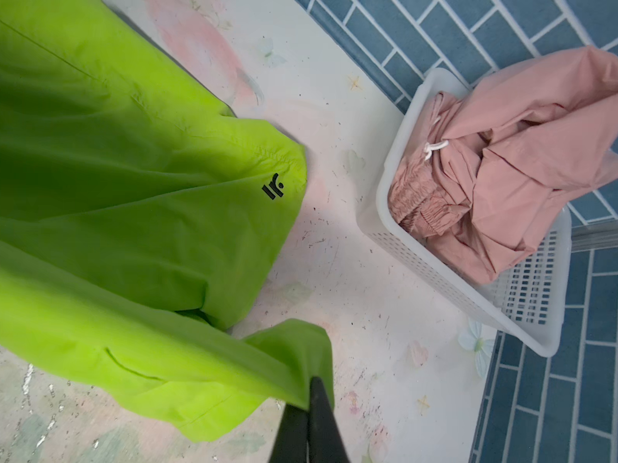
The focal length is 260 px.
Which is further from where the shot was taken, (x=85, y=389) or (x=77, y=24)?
(x=77, y=24)

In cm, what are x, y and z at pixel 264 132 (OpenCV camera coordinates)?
(-5.7, -11.6, 33.5)

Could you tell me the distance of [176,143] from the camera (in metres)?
0.299

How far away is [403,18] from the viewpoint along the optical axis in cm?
41.6

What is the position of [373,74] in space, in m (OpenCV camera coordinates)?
(0.121, -0.275, 0.503)

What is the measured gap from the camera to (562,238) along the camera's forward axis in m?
0.449

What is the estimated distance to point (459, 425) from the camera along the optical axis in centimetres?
41.1

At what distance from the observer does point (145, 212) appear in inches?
10.27

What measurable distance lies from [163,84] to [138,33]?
8.1cm

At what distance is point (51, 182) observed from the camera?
0.238 m

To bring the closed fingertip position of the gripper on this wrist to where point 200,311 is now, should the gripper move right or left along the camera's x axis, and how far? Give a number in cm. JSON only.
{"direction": "left", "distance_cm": 11.0}

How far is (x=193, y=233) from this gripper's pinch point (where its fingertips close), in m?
0.228

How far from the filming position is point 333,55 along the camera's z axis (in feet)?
1.487

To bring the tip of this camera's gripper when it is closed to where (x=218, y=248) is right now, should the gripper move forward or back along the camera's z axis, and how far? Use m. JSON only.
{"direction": "forward", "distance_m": 0.195}

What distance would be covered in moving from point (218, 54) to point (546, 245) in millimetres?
600

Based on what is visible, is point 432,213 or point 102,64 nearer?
point 102,64

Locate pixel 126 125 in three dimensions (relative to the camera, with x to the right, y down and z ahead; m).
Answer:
(-0.197, -0.106, 0.281)

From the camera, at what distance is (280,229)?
0.339m

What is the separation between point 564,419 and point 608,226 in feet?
1.109

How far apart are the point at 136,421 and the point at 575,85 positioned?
59.7cm

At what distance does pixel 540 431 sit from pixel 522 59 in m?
0.537

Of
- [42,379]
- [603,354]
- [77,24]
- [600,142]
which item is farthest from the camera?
[603,354]

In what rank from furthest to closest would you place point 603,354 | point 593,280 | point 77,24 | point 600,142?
point 593,280
point 603,354
point 600,142
point 77,24

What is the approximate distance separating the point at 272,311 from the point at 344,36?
1.507 feet

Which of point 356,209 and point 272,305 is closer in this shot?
point 272,305

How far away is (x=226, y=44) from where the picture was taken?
373mm

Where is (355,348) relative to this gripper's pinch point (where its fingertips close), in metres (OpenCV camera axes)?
(0.068, 0.100, 0.269)
